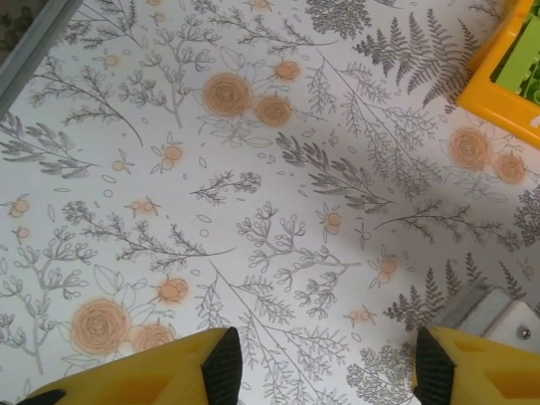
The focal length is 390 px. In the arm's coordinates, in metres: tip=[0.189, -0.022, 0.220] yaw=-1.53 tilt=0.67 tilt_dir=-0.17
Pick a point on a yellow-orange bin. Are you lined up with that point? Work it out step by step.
Yellow-orange bin: pixel (517, 114)
Spot straight below the gripper: (282, 302)
Gap right in the image ≈ 0.188 m
Gap up in the image ≈ 0.146 m
Image right, in the arm's axes = (cos(yaw), sin(yaw)) = (cos(-1.53), sin(-1.53)) = (0.041, -0.999)
Image up, in the arm's axes = (-sin(yaw), cos(yaw)) = (0.999, 0.041)
Move = gap right × image right + gap up × image up = 0.188 × (0.041, -0.999) + 0.146 × (0.999, 0.041) = (0.154, -0.182) m
New position = tip + move = (0.189, -0.022) + (0.154, -0.182) = (0.343, -0.204) m
Length of the move = √(0.154² + (-0.182)²) = 0.238 m
Lined up (within 0.02 m)? 0.238 ≥ 0.02, so no
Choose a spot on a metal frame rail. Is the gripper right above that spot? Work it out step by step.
Metal frame rail: pixel (40, 25)
Spot straight below the gripper: (282, 302)
Gap right in the image ≈ -0.200 m
Gap up in the image ≈ 0.224 m
Image right, in the arm's axes = (cos(yaw), sin(yaw)) = (cos(-1.53), sin(-1.53)) = (0.041, -0.999)
Image up, in the arm's axes = (-sin(yaw), cos(yaw)) = (0.999, 0.041)
Move = gap right × image right + gap up × image up = -0.200 × (0.041, -0.999) + 0.224 × (0.999, 0.041) = (0.216, 0.209) m
New position = tip + move = (0.189, -0.022) + (0.216, 0.209) = (0.405, 0.187) m
Length of the move = √(0.216² + 0.209²) = 0.301 m
Lined up (within 0.02 m)? 0.301 ≥ 0.02, so no
